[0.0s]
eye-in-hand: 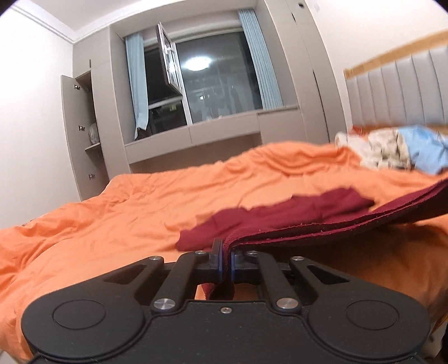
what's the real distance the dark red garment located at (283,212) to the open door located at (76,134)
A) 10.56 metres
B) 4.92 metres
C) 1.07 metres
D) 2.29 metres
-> D
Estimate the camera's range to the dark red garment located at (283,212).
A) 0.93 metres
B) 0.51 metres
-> B
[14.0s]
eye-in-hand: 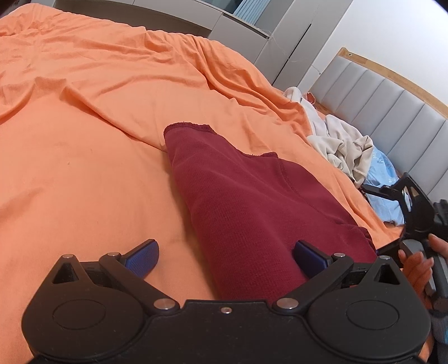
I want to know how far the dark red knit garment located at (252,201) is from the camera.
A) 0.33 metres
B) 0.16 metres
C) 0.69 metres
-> B
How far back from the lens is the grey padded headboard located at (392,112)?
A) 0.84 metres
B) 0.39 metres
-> A
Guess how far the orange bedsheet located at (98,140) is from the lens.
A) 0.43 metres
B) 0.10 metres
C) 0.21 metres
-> C
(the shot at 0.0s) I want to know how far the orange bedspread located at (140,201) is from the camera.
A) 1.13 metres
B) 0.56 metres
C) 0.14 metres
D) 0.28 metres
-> A
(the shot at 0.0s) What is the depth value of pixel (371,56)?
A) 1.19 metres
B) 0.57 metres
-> A
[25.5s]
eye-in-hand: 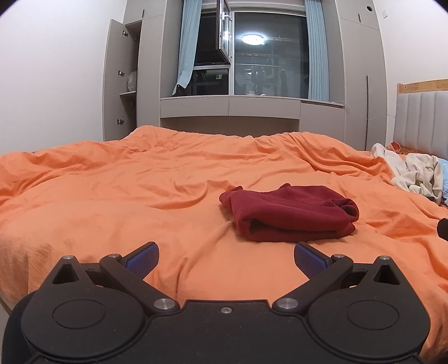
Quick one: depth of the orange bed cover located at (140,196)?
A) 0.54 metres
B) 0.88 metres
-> A
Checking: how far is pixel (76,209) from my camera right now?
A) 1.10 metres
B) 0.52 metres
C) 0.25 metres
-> C
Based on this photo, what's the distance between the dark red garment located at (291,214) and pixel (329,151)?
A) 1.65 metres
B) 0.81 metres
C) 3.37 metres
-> B
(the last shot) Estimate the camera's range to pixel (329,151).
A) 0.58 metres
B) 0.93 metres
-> B
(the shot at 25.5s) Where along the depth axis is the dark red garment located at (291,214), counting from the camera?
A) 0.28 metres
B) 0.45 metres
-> A
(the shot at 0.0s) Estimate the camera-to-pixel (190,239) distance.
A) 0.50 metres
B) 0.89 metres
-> A
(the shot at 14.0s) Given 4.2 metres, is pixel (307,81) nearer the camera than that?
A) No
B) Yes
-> B
